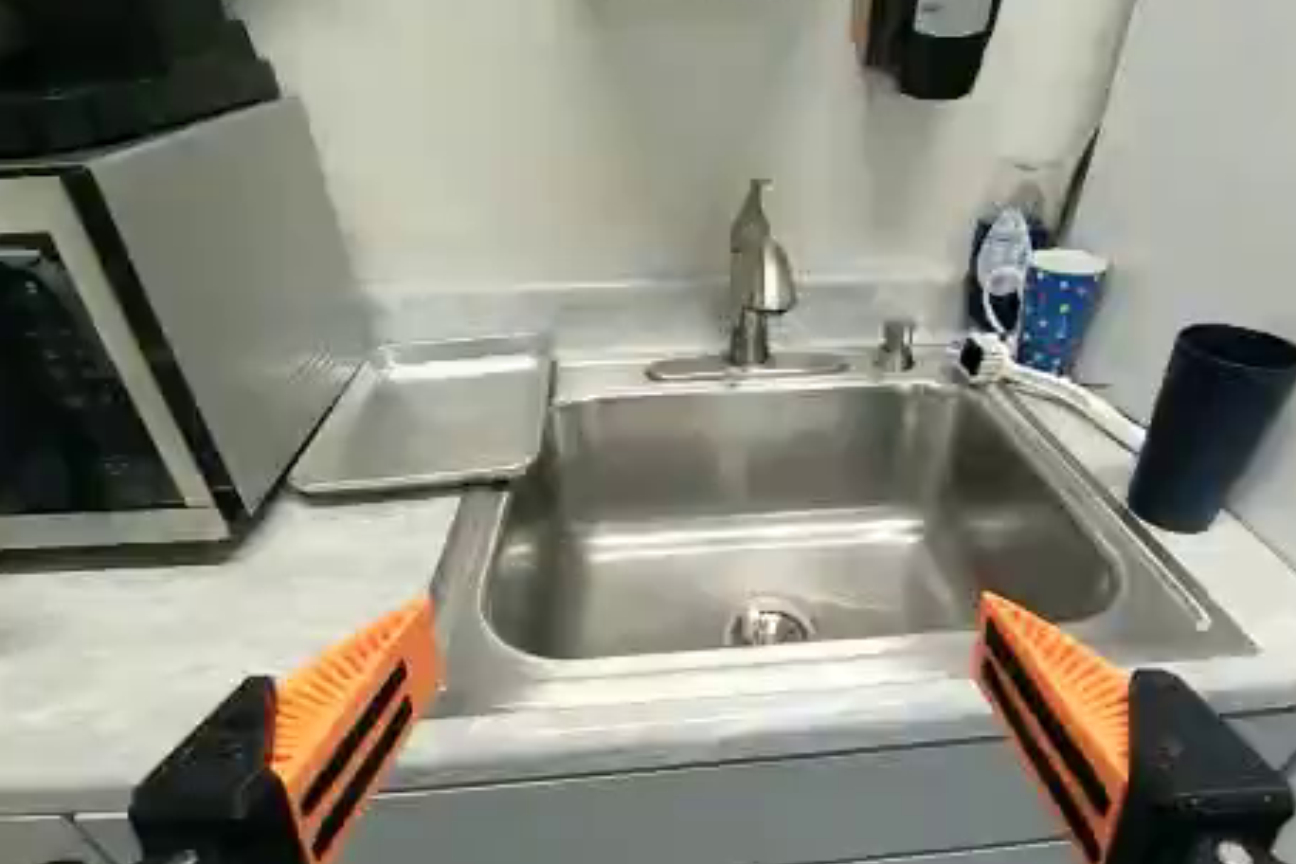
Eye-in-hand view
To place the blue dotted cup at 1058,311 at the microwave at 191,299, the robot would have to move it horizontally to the left in the image.
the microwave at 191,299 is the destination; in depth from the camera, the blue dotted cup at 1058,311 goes closer
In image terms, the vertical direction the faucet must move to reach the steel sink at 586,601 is down.
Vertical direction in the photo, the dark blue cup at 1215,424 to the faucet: up.
